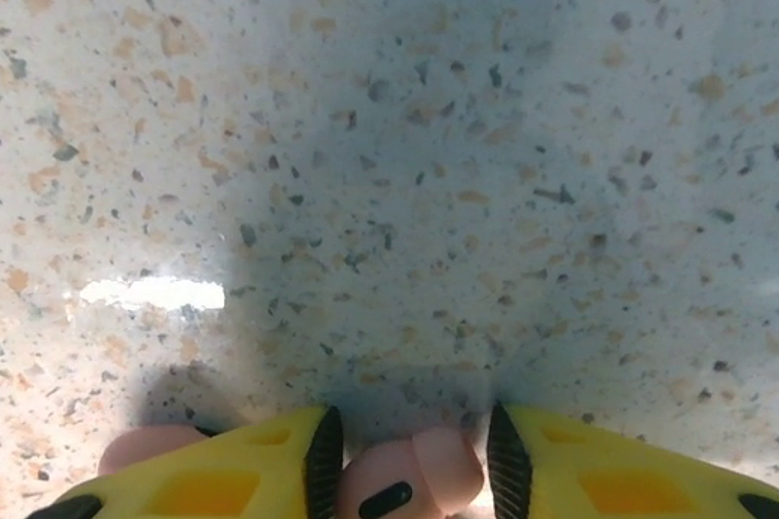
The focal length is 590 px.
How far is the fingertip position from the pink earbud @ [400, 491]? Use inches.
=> 0.4 in
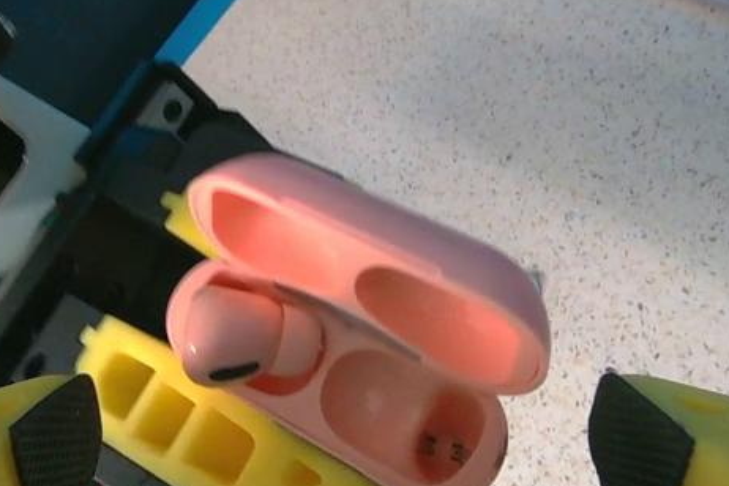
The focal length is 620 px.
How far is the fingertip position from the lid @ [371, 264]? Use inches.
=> 0.9 in
